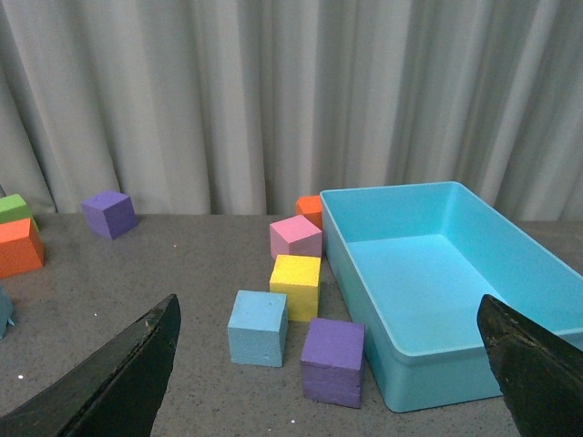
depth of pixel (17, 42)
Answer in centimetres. 55.5 cm
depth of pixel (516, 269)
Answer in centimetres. 47.9 cm
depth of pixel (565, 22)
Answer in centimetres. 57.4 cm
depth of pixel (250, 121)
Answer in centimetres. 63.5 cm
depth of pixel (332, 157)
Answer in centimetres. 71.4 cm
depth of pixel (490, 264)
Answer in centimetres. 52.7 cm
